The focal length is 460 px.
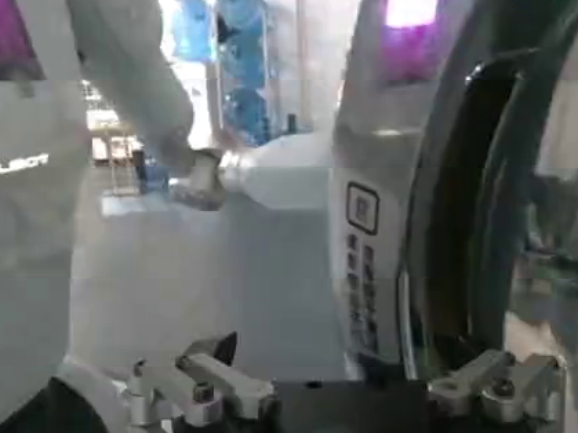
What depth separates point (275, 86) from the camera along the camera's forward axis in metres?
3.66

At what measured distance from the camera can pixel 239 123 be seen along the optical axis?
3431mm

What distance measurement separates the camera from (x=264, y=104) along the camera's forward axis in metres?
3.44

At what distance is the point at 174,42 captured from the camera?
3.66 meters

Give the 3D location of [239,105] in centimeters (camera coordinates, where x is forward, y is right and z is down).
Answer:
(341.7, -35.7, -81.2)

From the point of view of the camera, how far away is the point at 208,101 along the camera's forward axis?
3.60 metres

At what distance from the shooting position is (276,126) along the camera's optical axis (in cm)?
362.6

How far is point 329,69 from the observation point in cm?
360.0

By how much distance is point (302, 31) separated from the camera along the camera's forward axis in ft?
11.84

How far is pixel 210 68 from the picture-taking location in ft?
11.68
